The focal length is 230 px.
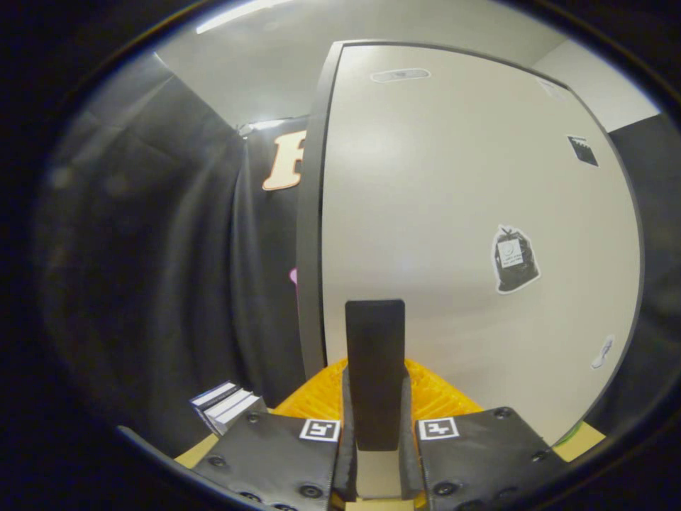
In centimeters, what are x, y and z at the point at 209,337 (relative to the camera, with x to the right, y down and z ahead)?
(-48.9, 32.5, 69.8)

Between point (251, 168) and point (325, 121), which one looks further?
point (251, 168)

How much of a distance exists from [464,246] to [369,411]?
0.423ft

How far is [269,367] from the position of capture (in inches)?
31.95

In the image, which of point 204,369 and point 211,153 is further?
point 211,153

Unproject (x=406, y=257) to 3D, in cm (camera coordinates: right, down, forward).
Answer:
(4.2, 0.2, 14.2)

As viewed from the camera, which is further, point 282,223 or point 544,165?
point 282,223

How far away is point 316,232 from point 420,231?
6.8 cm

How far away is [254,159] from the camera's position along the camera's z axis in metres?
0.947

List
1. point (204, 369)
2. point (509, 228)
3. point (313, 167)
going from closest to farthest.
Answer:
1. point (509, 228)
2. point (313, 167)
3. point (204, 369)

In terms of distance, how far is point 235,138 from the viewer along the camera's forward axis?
0.878 meters

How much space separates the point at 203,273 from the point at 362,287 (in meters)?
0.784

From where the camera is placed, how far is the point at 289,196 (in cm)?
88.8

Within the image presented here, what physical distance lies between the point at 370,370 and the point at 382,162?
0.495 feet

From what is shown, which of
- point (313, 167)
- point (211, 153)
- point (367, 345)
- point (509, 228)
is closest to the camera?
point (367, 345)

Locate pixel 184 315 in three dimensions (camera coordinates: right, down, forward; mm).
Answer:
(-529, 213, 621)

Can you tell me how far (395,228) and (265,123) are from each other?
212.8cm

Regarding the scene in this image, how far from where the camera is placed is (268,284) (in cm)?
85.5

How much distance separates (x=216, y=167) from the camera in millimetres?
791

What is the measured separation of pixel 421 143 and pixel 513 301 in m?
0.148

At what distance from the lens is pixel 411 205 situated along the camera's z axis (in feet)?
0.475

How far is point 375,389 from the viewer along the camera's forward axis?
0.324 ft

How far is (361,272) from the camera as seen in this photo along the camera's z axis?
147 mm
